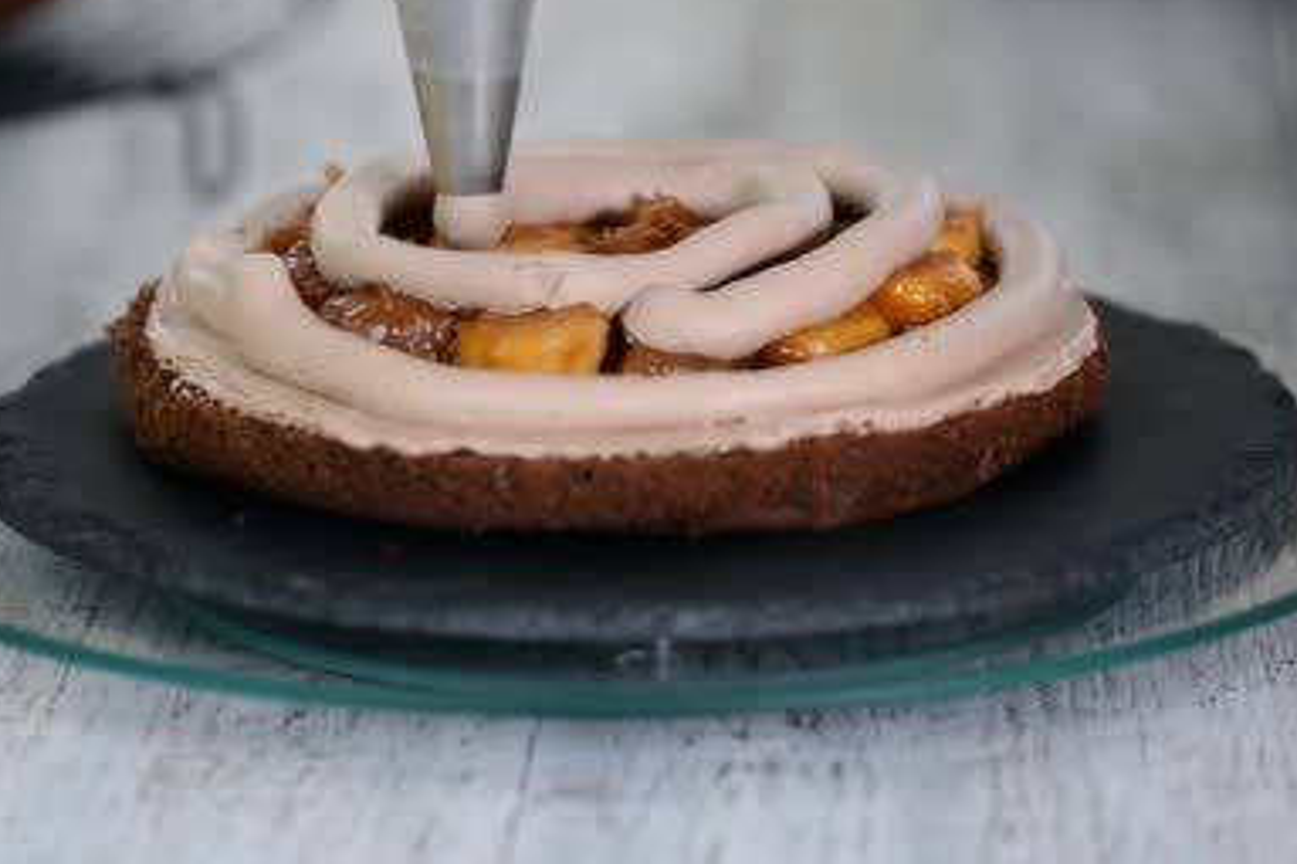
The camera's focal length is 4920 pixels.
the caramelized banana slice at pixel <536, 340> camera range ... 36 inches
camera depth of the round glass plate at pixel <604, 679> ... 34 inches
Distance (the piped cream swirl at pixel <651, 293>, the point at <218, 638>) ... 4 inches
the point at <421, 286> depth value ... 37 inches
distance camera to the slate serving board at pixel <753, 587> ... 35 inches
